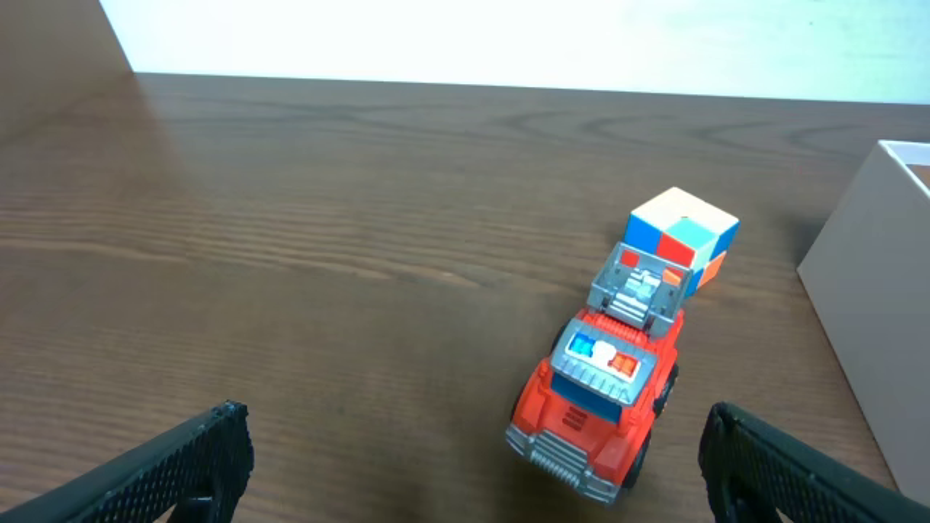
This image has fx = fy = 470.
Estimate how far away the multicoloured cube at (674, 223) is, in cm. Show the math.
Actual size: about 6.3 cm
Opposite edges: (649, 202), (720, 264)
Apparent size = sqrt((720 - 649)^2 + (264 - 202)^2) = 94 px
Depth = focal length * actual size / apparent size = 470 * 6.3 / 94 = 31.5 cm
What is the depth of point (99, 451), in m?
0.24
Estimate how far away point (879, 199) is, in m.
0.26
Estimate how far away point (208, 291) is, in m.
0.33
